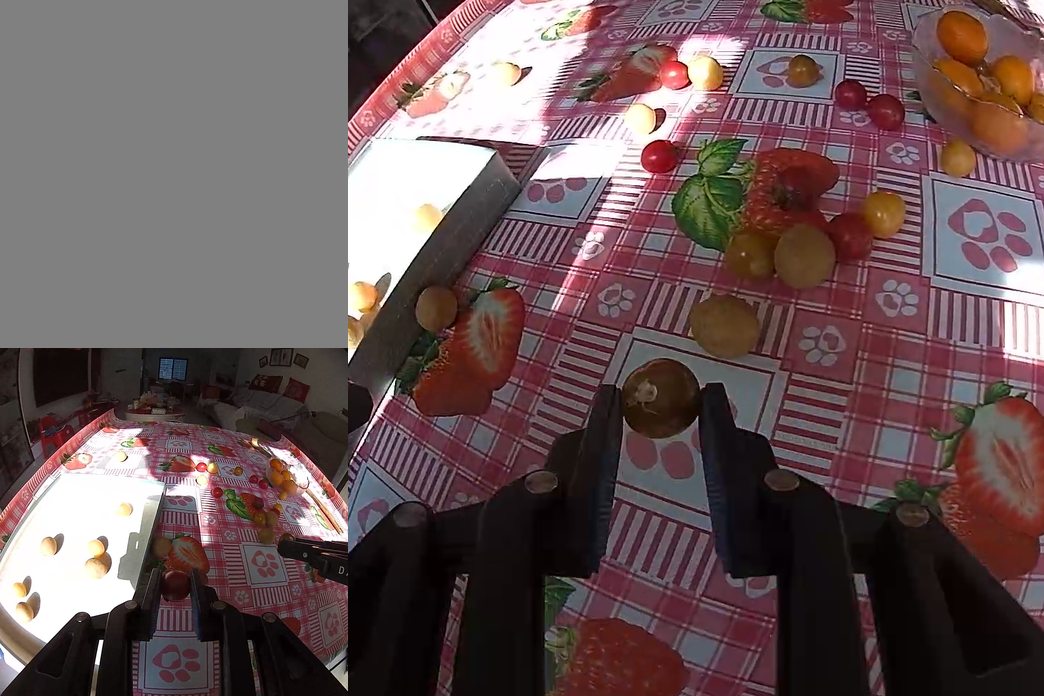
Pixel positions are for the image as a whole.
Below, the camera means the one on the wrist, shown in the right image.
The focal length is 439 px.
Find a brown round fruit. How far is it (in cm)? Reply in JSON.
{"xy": [658, 398], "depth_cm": 11.6}
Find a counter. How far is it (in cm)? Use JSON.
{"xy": [991, 243], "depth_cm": 16.5}
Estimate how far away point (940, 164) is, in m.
0.20
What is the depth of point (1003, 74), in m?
0.18
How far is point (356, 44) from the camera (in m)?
1.37
